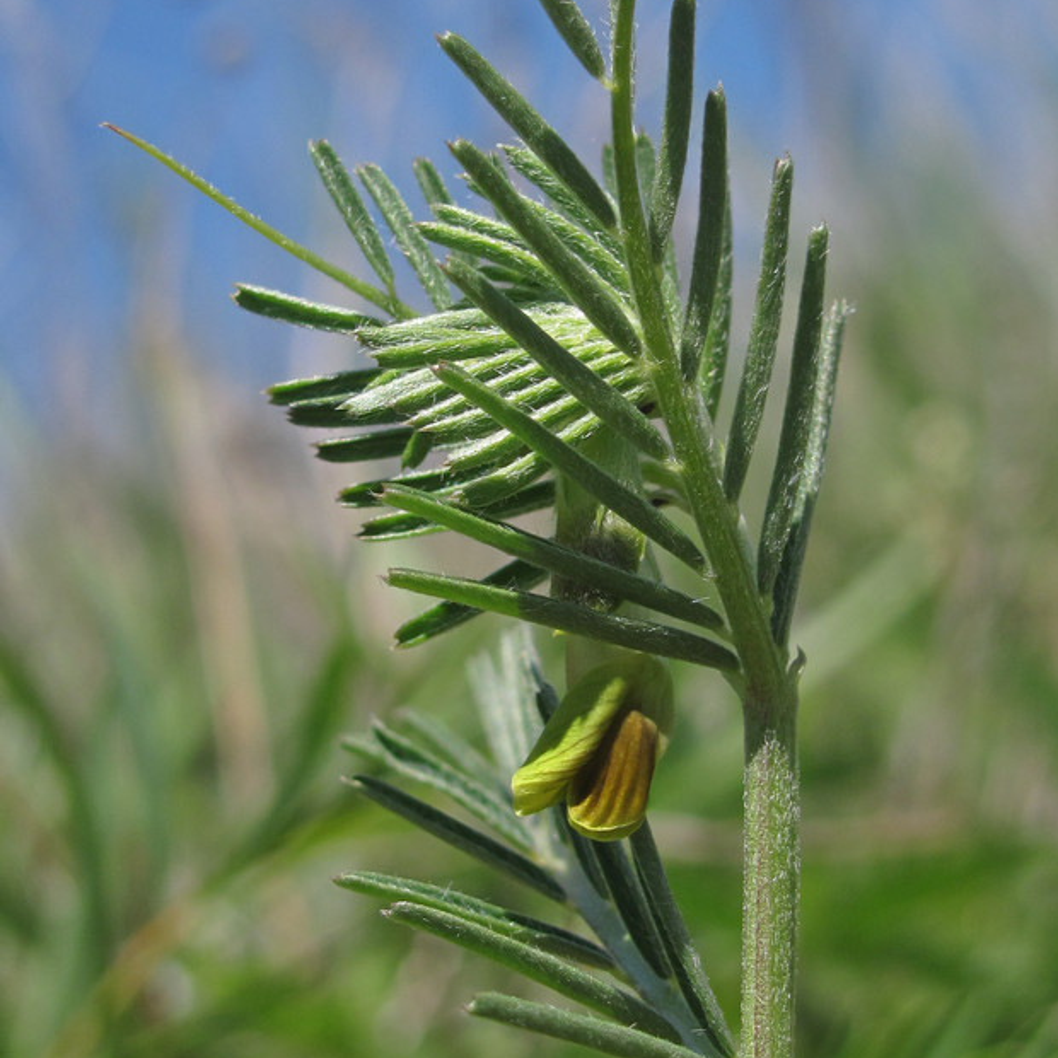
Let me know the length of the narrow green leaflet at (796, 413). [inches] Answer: 0.6
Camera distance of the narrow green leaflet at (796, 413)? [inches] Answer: 3.7
